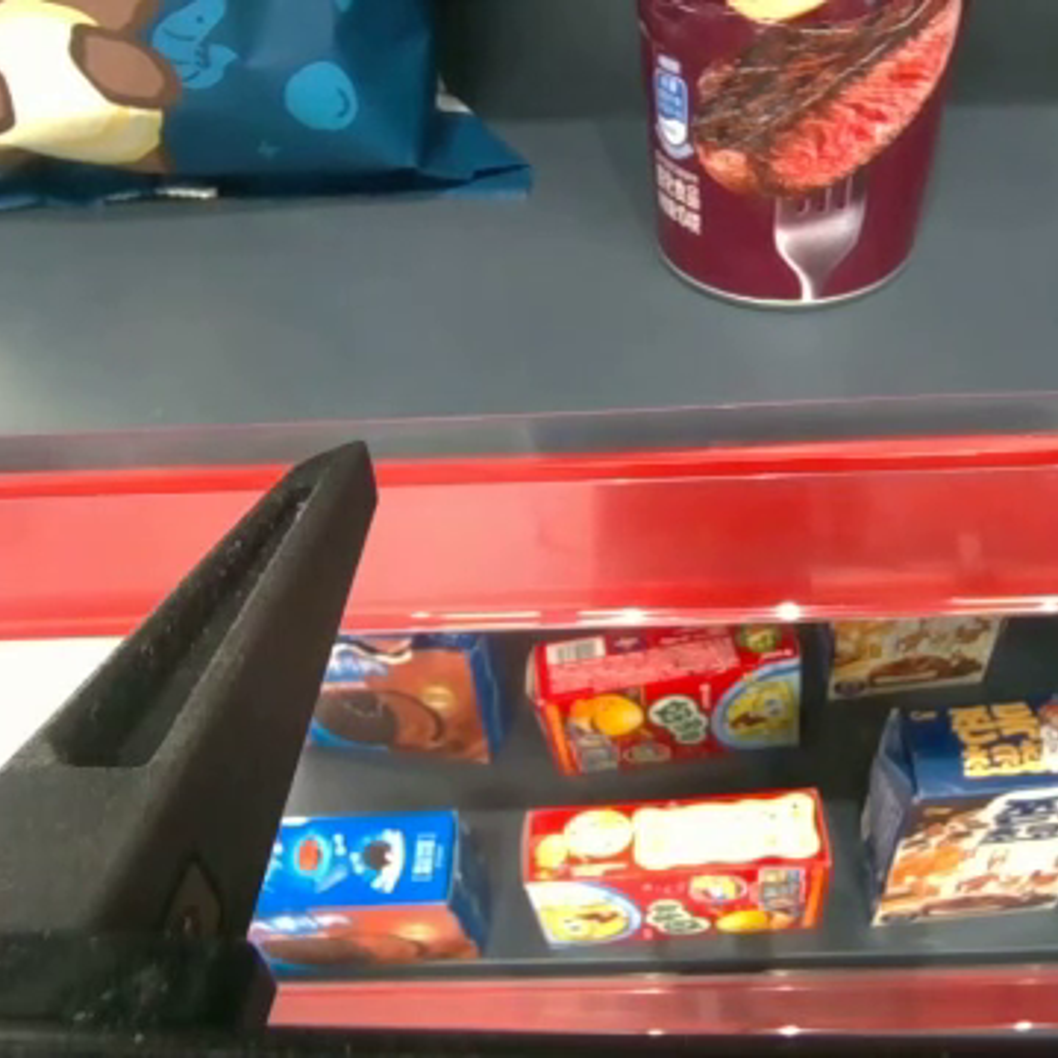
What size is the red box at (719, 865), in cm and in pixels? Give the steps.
True size ≈ 14.4 cm
Edges: (524, 880), (829, 857)
Size in the image = √((829 - 524)² + (880 - 857)²) = 306 px
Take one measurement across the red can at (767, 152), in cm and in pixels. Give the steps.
True size ≈ 6.0 cm
Edges: (653, 152), (933, 152)
Size in the image = 933 - 653 = 280 px
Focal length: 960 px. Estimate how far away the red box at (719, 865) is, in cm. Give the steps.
Depth = focal length × true size / size in the image = 960 × 14.4 / 306 = 45.2 cm
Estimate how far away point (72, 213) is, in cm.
25.0
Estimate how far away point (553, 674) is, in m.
0.517
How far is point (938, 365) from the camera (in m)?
0.208
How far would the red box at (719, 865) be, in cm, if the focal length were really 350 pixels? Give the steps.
Depth = focal length × true size / size in the image = 350 × 14.4 / 306 = 16.5 cm
